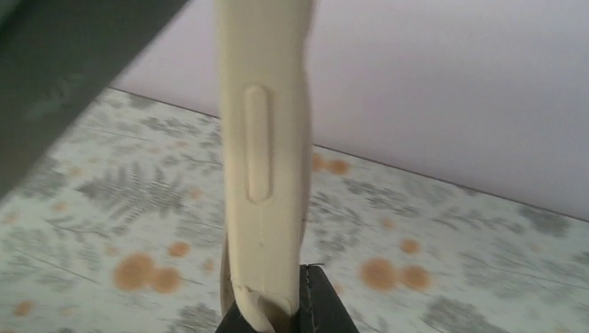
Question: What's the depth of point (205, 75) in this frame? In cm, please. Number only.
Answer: 55.1

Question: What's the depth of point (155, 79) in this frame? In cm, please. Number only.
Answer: 59.9

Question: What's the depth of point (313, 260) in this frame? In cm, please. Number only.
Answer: 44.4

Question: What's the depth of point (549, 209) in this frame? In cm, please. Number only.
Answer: 49.3

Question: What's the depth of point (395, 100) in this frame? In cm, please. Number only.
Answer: 45.7

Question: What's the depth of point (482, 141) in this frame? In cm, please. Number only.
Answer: 45.4

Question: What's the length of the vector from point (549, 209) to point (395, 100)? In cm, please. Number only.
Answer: 24.5

